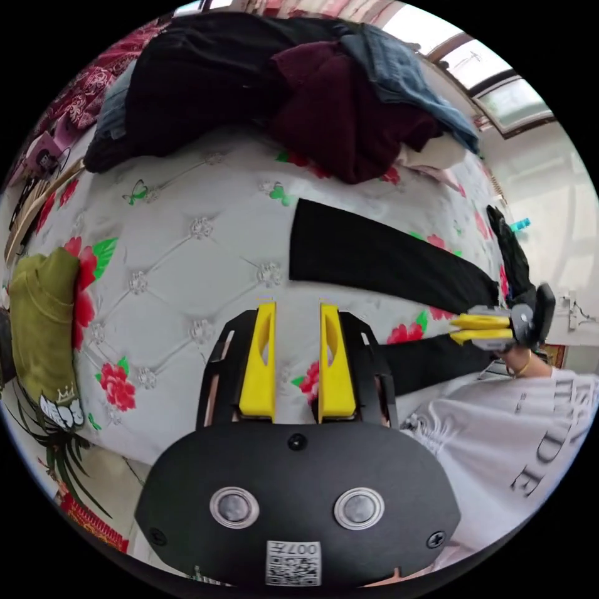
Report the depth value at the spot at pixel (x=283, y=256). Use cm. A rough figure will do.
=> Around 24 centimetres
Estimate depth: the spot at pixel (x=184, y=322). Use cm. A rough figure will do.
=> Around 20 centimetres
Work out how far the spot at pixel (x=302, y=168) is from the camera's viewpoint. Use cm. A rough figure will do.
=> Around 26 centimetres
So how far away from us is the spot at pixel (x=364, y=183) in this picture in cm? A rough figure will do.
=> Around 29 centimetres
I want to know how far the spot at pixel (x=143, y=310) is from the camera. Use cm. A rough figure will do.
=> Around 19 centimetres
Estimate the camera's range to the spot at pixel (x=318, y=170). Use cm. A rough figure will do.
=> Around 27 centimetres
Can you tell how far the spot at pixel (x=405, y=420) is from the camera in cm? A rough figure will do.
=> Around 27 centimetres
